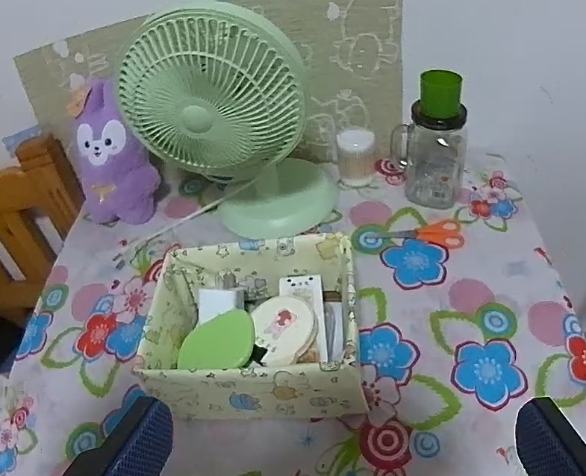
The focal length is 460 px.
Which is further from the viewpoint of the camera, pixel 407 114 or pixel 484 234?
pixel 407 114

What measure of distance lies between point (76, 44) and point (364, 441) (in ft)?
2.178

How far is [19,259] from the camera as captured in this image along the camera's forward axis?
2.808 feet

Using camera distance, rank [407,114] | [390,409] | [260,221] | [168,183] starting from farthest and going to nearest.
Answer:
[168,183] > [407,114] > [260,221] > [390,409]

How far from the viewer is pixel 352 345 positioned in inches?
14.36

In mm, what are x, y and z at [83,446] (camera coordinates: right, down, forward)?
(-236, 220, 429)

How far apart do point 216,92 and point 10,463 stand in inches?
18.75

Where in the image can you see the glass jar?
(435, 164)

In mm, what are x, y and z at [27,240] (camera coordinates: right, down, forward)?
(-537, -5, 817)

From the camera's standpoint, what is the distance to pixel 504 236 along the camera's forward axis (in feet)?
1.855

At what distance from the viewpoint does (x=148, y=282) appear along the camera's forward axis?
0.599 meters

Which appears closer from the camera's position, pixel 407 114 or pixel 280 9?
pixel 280 9

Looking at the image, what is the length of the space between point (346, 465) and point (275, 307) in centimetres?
16.8

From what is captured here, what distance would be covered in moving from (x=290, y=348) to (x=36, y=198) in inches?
23.42

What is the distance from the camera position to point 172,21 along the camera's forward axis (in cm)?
39.9

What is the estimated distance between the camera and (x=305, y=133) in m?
0.716

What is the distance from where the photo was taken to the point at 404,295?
52.0 cm

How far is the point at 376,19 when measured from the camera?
58.7 centimetres
